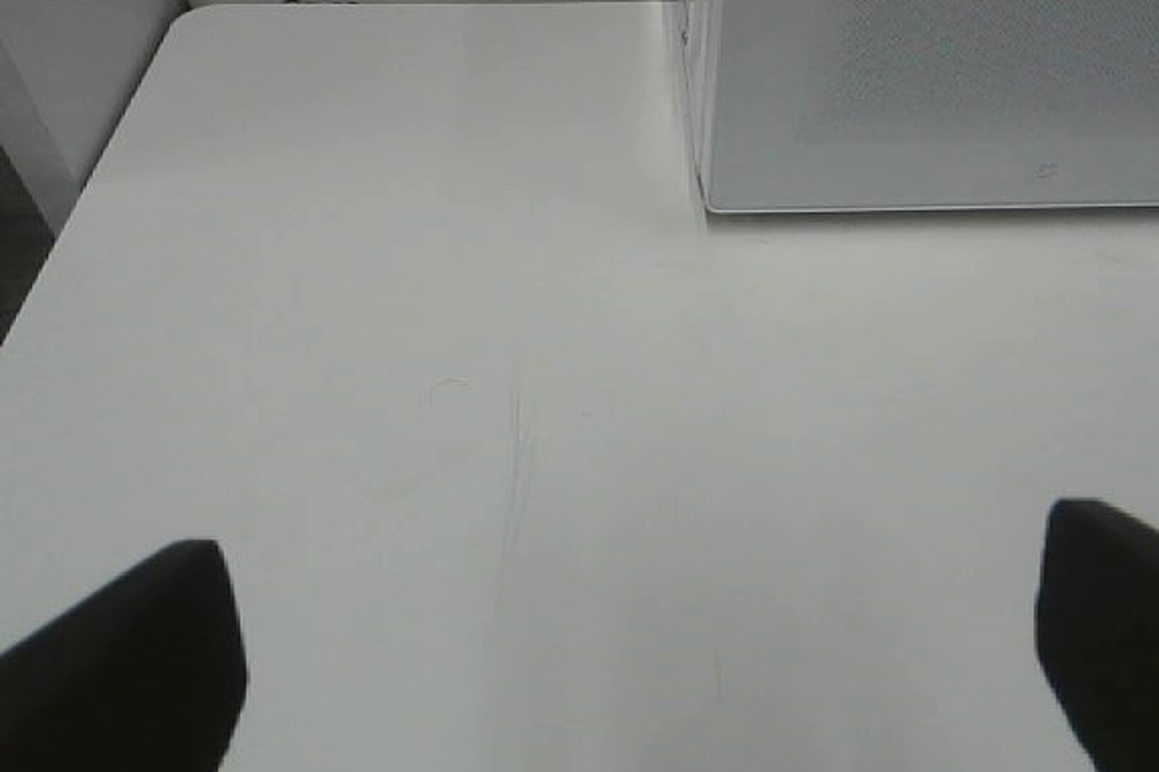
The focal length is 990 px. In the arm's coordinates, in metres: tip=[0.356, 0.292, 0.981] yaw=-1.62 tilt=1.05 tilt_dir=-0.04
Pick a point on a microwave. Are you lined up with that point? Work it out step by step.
Microwave: pixel (885, 55)
Going straight down, the gripper lands: below the image
Gap right in the image ≈ 0.114 m
Gap up in the image ≈ 0.344 m
Image right, in the arm's axes = (cos(yaw), sin(yaw)) = (cos(-1.62), sin(-1.62)) = (-0.049, -0.999)
Image up, in the arm's axes = (-sin(yaw), cos(yaw)) = (0.999, -0.049)
Move = gap right * image right + gap up * image up = 0.114 * (-0.049, -0.999) + 0.344 * (0.999, -0.049) = (0.338, -0.131) m
New position = tip + move = (0.356, 0.292) + (0.338, -0.131) = (0.694, 0.161) m
Length of the move = sqrt(0.338^2 + (-0.131)^2) = 0.362 m
Lined up (within 0.02 m)? 0.362 >= 0.02, so no
